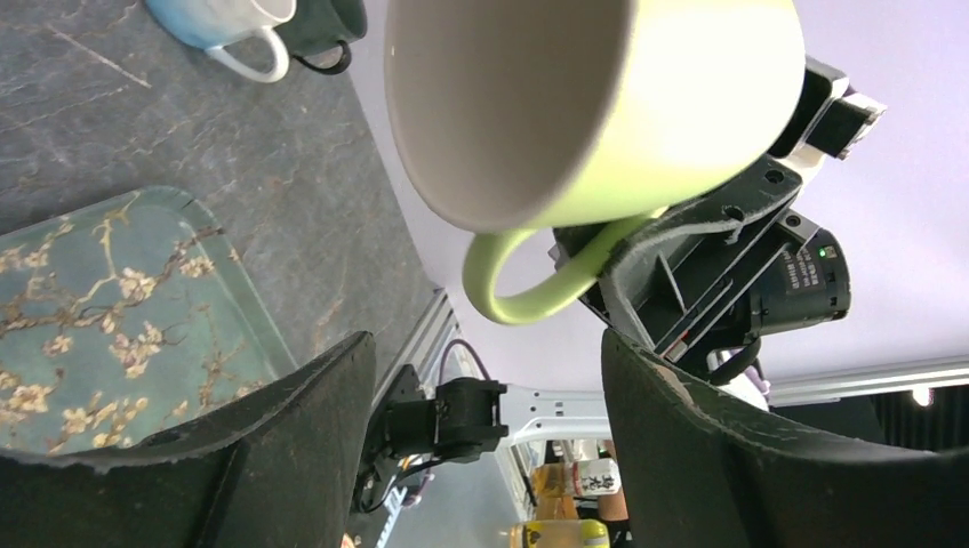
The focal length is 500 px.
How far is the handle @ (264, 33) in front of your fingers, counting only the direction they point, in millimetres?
341 millimetres

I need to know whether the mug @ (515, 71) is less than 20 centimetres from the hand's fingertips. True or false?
True

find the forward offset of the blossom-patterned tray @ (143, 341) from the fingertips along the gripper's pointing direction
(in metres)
0.097 metres

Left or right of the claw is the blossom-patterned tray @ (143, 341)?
Left

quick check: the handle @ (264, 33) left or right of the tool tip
Left

